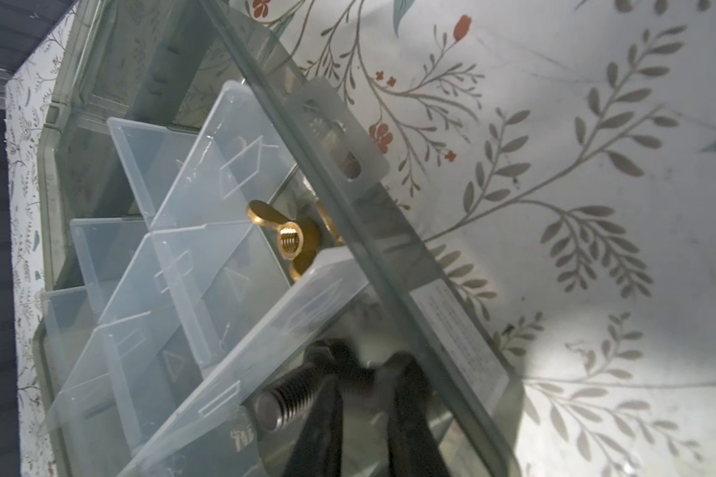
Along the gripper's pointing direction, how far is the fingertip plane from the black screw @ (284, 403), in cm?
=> In the gripper's forward direction, the gap from the tips to the black screw @ (284, 403) measures 2.2 cm.
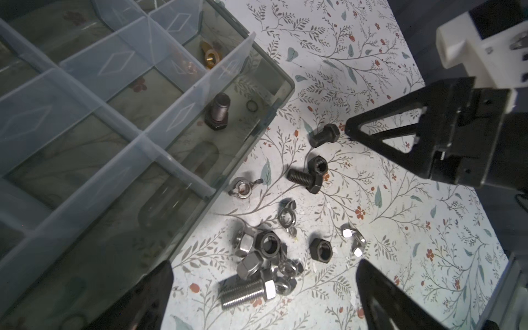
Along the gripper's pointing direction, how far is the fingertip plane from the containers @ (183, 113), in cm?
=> In the gripper's forward direction, the gap from the tips to the containers @ (183, 113) measures 9.9 cm.
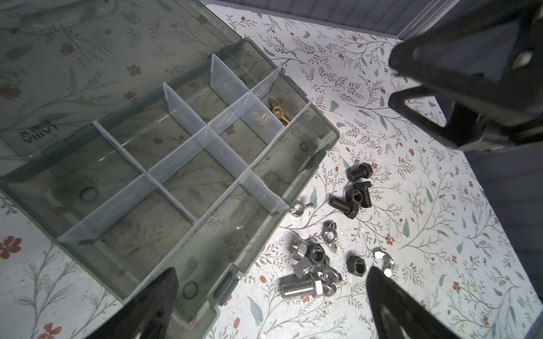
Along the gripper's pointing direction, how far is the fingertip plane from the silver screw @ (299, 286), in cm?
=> In the gripper's forward direction, the gap from the tips to the silver screw @ (299, 286) measures 8.3 cm.
